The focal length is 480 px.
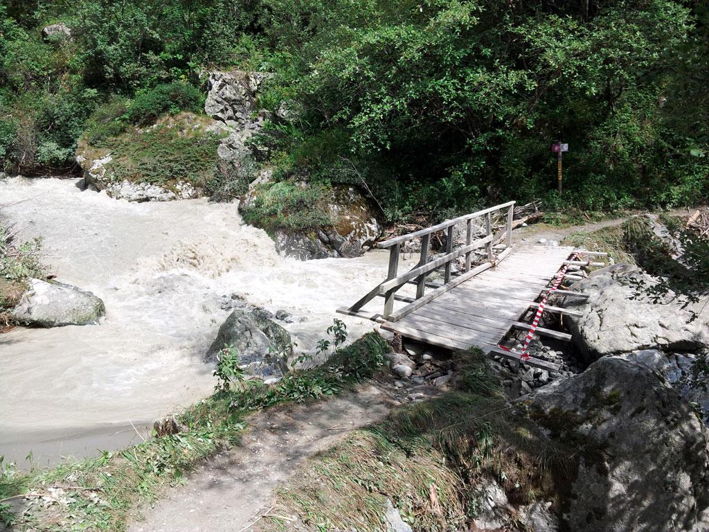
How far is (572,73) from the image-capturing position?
43.0ft

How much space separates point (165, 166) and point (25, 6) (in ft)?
53.9

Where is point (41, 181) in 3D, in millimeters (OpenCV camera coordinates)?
(-11292, -3064, 17219)

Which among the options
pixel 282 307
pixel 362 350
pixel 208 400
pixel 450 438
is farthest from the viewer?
pixel 282 307

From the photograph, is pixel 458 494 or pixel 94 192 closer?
pixel 458 494

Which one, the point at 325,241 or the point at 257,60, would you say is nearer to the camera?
the point at 325,241

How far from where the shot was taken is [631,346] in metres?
6.45

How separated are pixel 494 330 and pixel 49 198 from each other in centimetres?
1514

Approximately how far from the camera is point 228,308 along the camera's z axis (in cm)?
943

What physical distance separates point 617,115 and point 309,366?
14234 mm

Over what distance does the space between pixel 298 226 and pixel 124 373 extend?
7.44m

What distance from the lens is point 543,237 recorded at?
12391mm

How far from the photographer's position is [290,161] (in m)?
16.0

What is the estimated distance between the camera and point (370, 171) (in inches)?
592

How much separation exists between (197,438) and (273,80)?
59.8 feet

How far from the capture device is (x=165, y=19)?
804 inches

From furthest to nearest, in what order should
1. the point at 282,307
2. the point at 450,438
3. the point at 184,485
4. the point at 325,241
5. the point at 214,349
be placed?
the point at 325,241 → the point at 282,307 → the point at 214,349 → the point at 450,438 → the point at 184,485

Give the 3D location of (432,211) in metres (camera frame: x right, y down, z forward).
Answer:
(2.38, -1.66, 14.55)

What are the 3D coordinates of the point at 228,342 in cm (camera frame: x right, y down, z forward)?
(-185, 113, 703)

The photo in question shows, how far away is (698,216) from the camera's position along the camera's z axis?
40.7 feet

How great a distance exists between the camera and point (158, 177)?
1631 centimetres

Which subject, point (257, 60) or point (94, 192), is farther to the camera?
point (257, 60)

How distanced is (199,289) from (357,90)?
8.51 m
